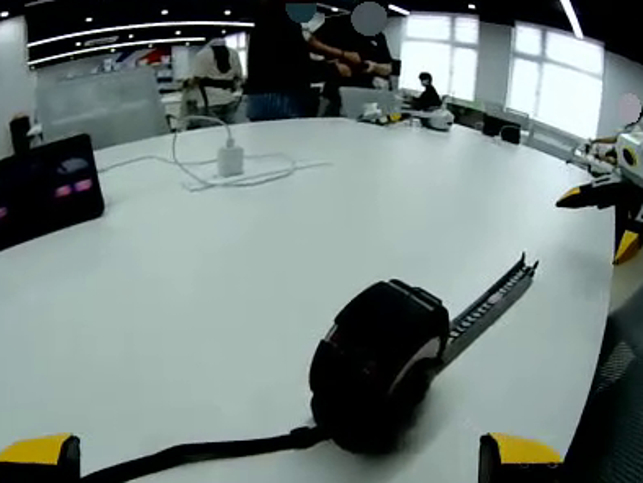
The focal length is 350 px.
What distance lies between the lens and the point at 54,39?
3654 mm

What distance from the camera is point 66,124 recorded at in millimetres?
853

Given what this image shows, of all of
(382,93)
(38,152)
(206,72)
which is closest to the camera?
(38,152)

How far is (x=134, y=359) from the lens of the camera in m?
0.22

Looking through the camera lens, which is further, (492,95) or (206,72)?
(492,95)

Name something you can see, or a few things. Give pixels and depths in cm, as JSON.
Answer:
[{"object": "case", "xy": [379, 361], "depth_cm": 14.9}]

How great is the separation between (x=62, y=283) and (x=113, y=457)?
0.748 feet

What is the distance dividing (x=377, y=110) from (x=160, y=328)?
4.463 ft

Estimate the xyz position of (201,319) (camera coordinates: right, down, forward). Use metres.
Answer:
(-0.098, 0.063, 0.266)

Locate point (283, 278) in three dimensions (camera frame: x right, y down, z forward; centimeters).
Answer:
(-3.7, 3.5, 33.1)

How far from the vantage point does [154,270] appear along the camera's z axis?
32.6 cm

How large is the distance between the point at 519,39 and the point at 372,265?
19.260ft

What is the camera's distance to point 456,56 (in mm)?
5090

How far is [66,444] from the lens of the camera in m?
0.07

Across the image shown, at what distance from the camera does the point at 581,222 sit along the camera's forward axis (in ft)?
1.98

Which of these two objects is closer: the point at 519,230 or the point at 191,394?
the point at 191,394

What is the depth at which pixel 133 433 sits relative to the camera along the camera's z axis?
0.16 metres

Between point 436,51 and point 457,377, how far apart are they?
656.0 centimetres
